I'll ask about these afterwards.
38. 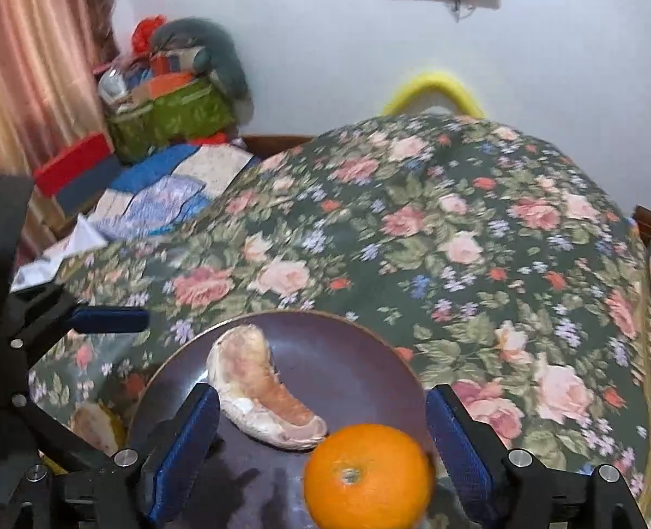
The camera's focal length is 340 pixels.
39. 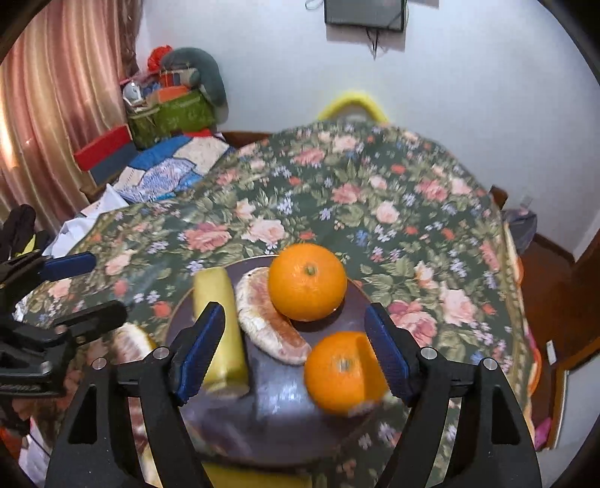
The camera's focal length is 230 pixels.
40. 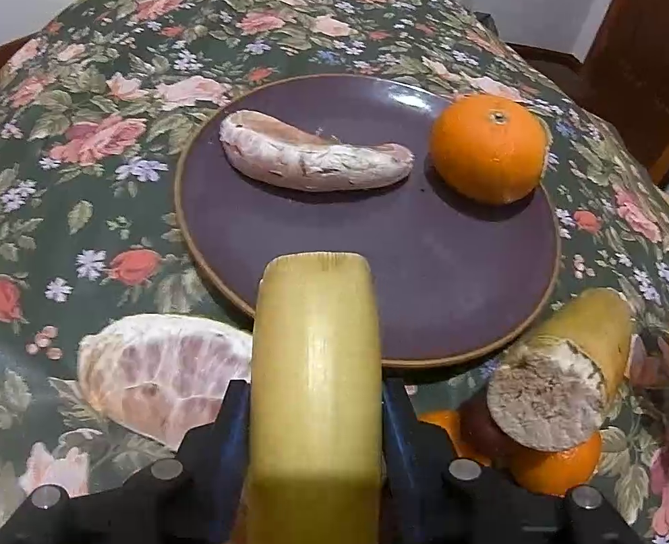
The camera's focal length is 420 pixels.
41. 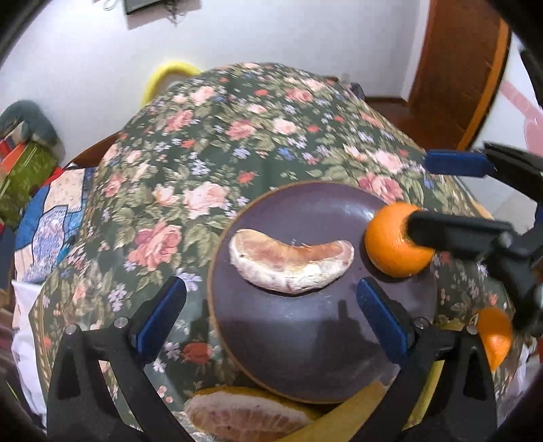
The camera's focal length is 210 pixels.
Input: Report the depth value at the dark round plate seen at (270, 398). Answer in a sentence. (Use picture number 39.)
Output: The camera is 158 mm from the dark round plate seen at (270, 398).
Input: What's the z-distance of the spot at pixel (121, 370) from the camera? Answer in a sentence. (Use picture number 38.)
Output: It's roughly 229 mm from the lens.
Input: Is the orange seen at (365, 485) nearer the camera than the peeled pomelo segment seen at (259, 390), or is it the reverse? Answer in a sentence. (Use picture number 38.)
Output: It's the orange.
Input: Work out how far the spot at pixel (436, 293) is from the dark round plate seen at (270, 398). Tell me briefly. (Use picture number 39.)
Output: Roughly 204 mm in a straight line.
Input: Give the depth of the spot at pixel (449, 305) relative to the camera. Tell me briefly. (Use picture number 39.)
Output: Roughly 212 mm.
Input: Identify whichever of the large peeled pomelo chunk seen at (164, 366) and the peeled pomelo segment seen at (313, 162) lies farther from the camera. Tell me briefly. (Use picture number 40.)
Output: the peeled pomelo segment
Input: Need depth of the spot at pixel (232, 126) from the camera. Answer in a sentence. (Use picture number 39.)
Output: It's about 1474 mm away.
